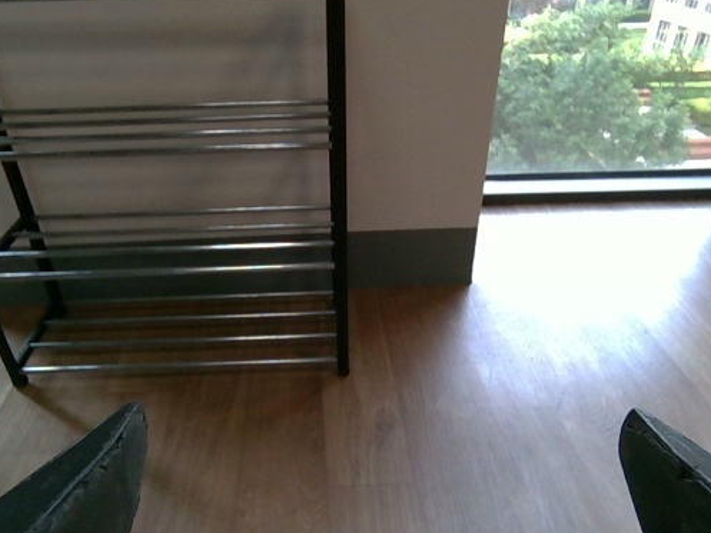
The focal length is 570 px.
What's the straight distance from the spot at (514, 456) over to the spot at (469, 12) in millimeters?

611 mm.

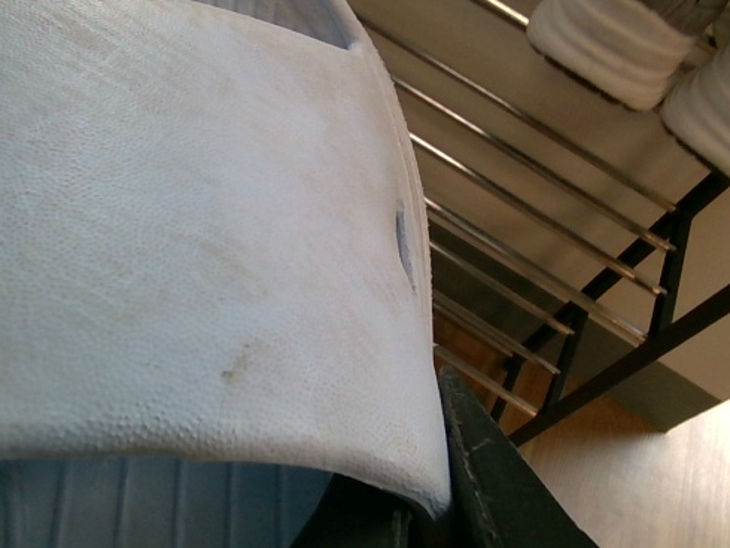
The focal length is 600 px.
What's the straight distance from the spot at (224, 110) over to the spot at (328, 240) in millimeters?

20 mm.

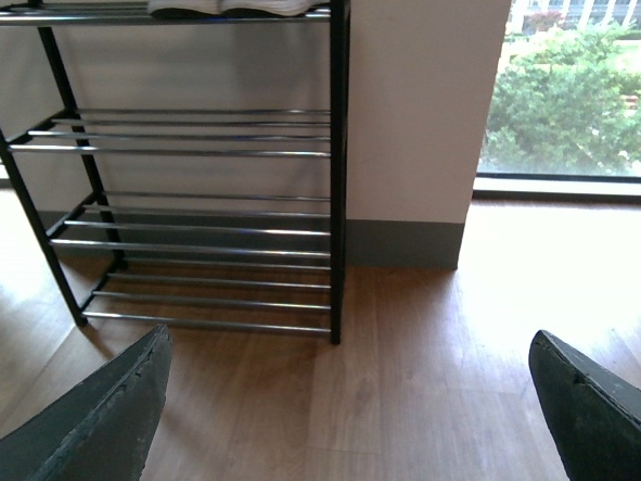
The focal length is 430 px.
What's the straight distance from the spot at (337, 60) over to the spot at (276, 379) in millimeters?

508 mm.

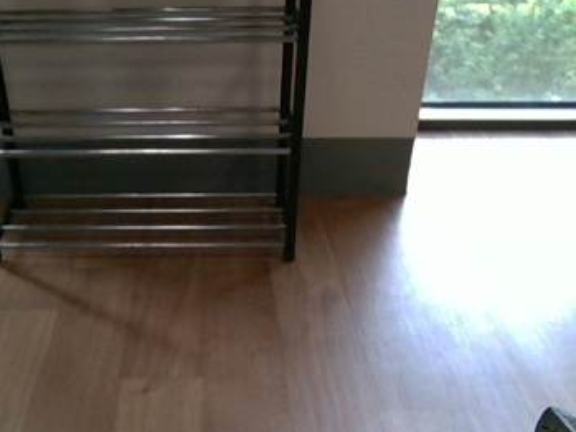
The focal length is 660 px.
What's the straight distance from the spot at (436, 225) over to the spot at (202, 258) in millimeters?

427 mm.

